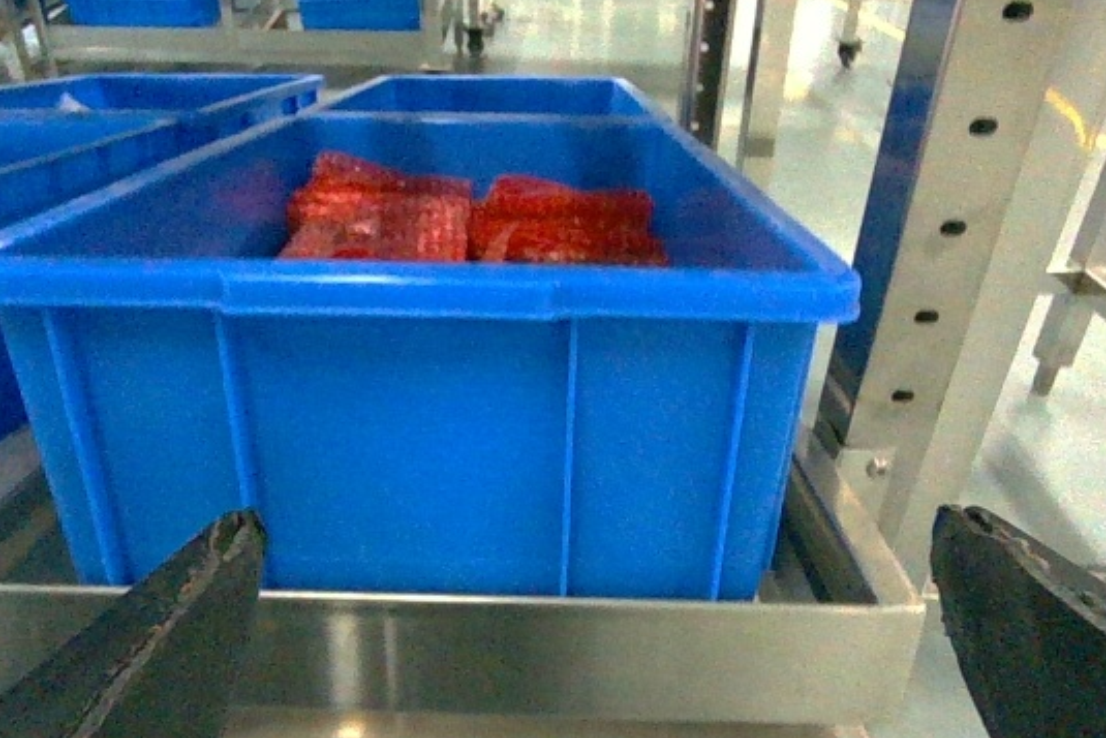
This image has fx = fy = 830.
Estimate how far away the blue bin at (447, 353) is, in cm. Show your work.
Physical span ≈ 31.5 cm
Edge pixels: (9, 343), (807, 363)
Apparent span = sqrt((807 - 9)^2 + (363 - 343)^2) = 798 px
Depth = focal length * physical span / apparent span = 830 * 31.5 / 798 = 32.8 cm
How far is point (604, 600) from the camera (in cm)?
35.9
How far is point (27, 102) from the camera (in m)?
1.058
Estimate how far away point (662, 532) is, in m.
0.356
